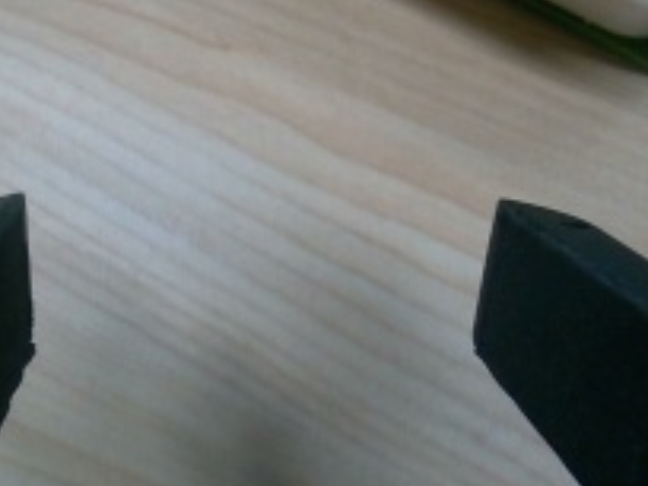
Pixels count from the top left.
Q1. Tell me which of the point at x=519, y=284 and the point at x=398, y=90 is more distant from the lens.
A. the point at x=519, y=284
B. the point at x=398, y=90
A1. B. the point at x=398, y=90

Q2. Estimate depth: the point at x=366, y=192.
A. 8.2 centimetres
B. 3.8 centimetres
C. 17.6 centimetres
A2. C. 17.6 centimetres

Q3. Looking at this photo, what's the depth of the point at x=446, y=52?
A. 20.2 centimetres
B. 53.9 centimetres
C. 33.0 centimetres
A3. A. 20.2 centimetres

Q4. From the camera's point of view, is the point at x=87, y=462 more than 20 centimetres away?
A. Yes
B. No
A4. B. No

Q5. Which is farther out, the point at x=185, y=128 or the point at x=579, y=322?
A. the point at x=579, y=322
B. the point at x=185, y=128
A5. B. the point at x=185, y=128

